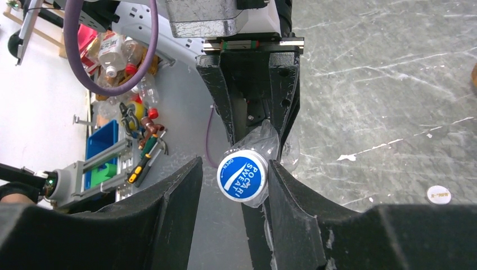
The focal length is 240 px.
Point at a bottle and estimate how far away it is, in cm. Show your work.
Position in the image: (111, 57)
Edges: (98, 54), (123, 54)
Size in pixels = 123 − 98 = 25 px
True size ≈ 8.0 cm
Distance = focal length × true size ÷ size in pixels = 240 × 8.0 ÷ 25 = 76.8 cm
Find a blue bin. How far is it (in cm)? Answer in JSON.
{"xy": [103, 139], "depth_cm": 175.9}
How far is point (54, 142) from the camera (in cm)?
238.2
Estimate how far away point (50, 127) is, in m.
2.42
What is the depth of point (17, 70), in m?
2.41
